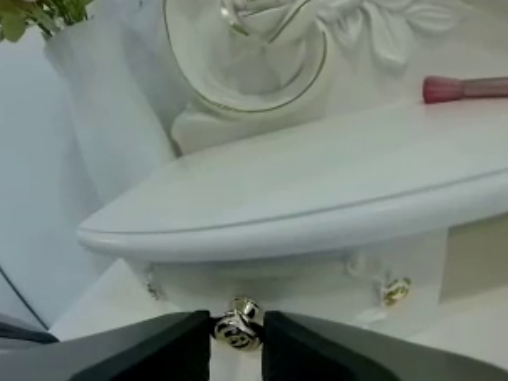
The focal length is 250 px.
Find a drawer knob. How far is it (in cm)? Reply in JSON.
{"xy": [240, 324], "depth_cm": 8.2}
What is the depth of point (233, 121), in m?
0.201
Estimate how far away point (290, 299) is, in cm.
9.0
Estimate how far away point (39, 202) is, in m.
0.427
